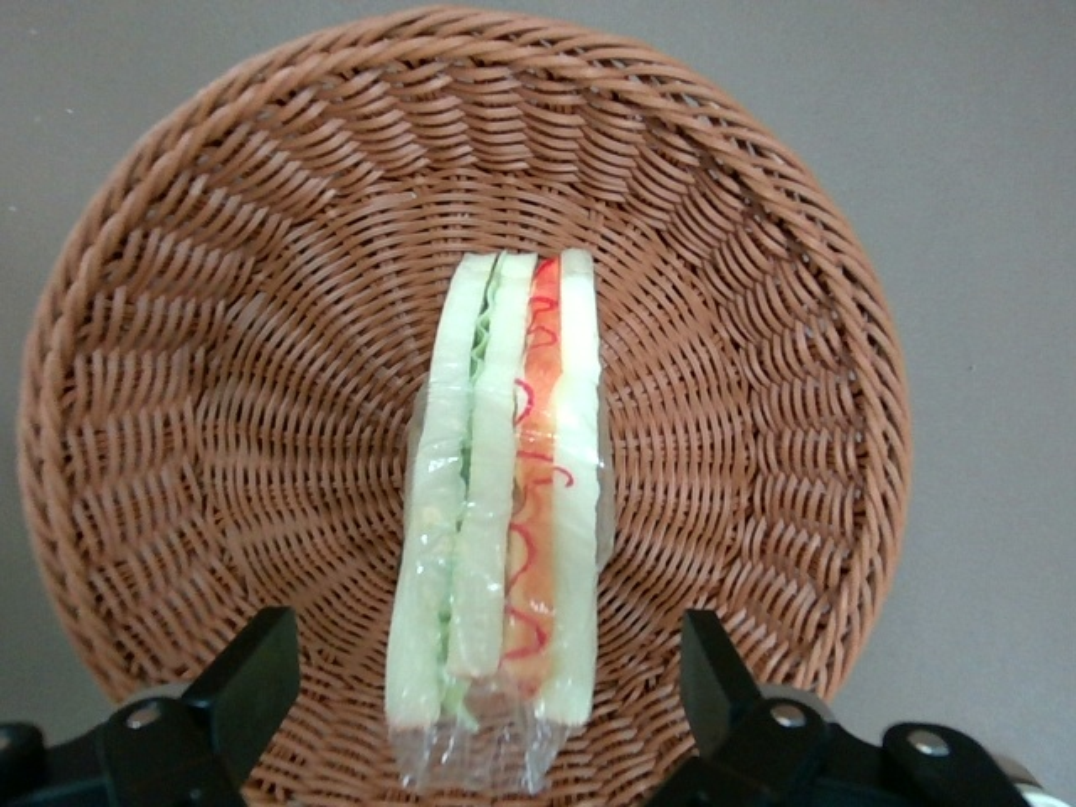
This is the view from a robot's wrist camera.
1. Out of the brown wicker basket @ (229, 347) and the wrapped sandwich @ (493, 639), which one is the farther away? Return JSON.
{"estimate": "brown wicker basket"}
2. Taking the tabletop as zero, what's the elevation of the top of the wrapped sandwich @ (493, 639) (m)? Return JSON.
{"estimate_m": 0.132}
